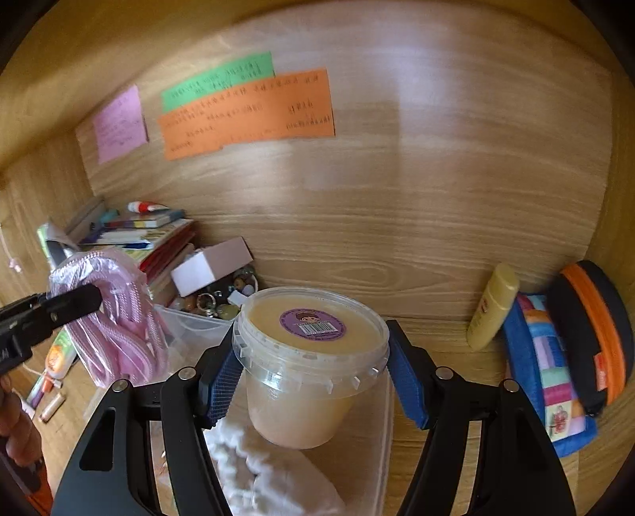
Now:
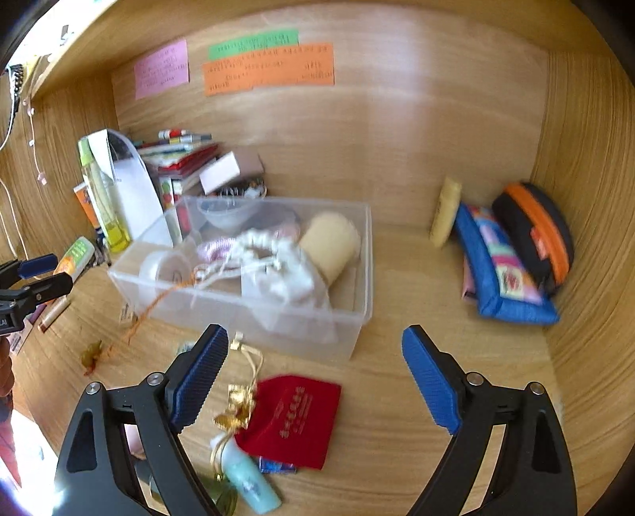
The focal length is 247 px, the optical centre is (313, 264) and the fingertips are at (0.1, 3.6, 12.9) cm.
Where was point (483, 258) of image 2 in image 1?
[534, 390]
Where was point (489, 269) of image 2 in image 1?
[538, 405]
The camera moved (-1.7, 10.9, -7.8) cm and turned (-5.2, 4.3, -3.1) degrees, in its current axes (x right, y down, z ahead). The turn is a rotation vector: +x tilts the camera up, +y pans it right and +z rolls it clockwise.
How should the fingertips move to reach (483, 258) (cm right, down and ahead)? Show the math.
In image 1: (534, 390)
Lens distortion: too large to triangulate
Depth by eye: about 22.1 cm
Right of the camera: about 18.5 cm
Down from the camera: about -0.6 cm
Offset = (right, down, depth) - fingertips = (18.5, -0.6, 22.1) - (0.1, 3.6, 12.9) = (18.4, -4.2, 9.2) cm
If I closed now, would that point be between the fingertips? no
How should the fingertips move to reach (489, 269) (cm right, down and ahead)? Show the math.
In image 1: (538, 405)
Lens distortion: too large to triangulate
Depth by eye: about 20.8 cm
Right of the camera: about 18.2 cm
Down from the camera: about 0.6 cm
Offset = (right, down, depth) - fingertips = (18.2, 0.6, 20.8) - (0.1, 3.6, 12.9) = (18.1, -3.0, 7.9) cm
If I closed now, would that point be between the fingertips? no
